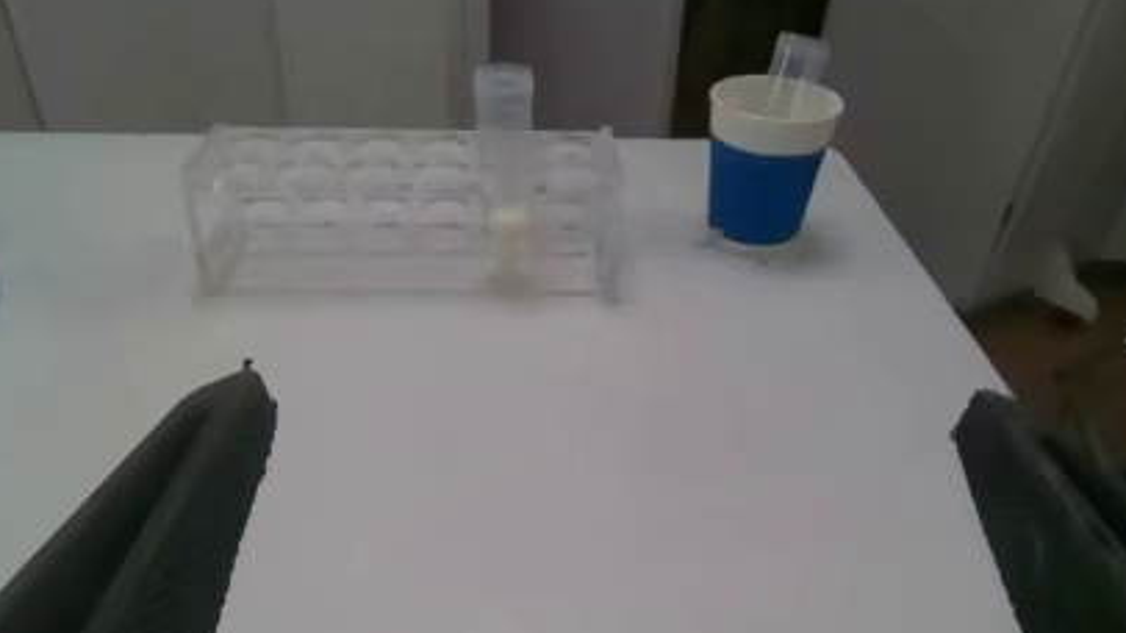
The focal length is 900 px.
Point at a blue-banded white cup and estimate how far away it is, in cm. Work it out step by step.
Pixel: (777, 112)
Edges: (773, 243), (777, 79)
Size in the image = √((777 − 773)² + (243 − 79)²) = 164 px
True size ≈ 9.9 cm
Depth = focal length × true size / size in the image = 900 × 9.9 / 164 = 54.3 cm
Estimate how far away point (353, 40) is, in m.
1.216
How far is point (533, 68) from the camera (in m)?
1.317
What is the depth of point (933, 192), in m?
1.618
